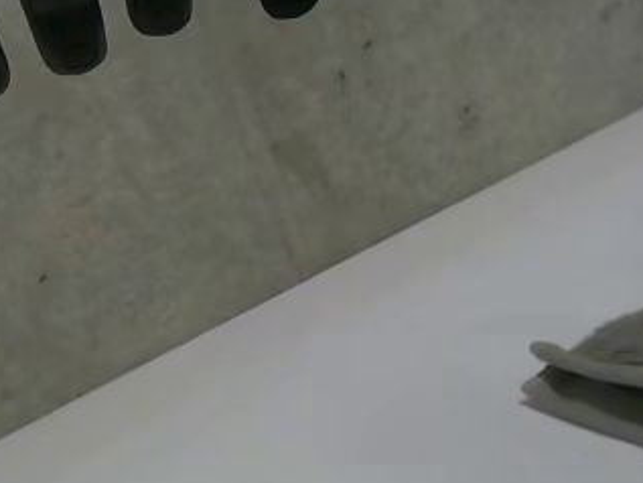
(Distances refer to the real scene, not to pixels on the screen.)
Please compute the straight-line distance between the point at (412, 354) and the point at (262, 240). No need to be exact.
28 cm
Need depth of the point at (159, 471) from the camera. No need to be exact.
42 cm
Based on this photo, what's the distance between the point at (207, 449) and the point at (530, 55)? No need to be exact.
56 cm
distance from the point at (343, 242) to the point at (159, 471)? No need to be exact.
35 cm
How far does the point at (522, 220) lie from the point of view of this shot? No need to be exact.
62 cm
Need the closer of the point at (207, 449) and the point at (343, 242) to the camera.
the point at (207, 449)
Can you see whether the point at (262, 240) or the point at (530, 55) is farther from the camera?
the point at (530, 55)
